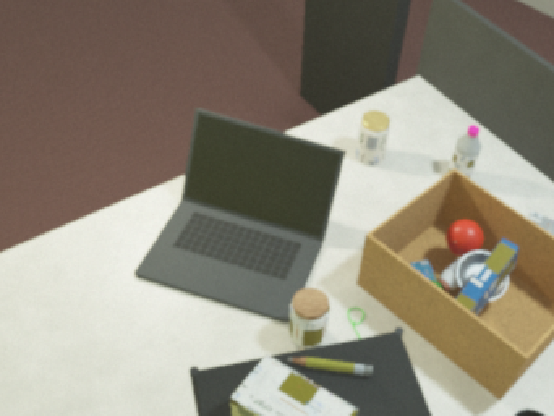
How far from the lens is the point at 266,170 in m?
1.50

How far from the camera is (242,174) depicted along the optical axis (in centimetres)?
151.9

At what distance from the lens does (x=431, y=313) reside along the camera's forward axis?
4.151ft

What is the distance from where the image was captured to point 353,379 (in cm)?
83.0

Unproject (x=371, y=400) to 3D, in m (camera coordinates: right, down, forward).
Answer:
(0.121, 0.249, 0.809)

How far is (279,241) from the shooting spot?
149.3cm

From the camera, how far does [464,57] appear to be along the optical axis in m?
1.78

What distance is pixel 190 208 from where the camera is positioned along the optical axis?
1.56 metres

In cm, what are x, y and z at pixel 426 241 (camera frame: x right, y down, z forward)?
(35.7, 8.1, 151.5)

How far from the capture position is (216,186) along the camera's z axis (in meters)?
1.54

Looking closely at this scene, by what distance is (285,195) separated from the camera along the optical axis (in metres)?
1.50

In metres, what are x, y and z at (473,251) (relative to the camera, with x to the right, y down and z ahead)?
(0.429, 0.094, 1.373)

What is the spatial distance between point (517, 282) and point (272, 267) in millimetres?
564
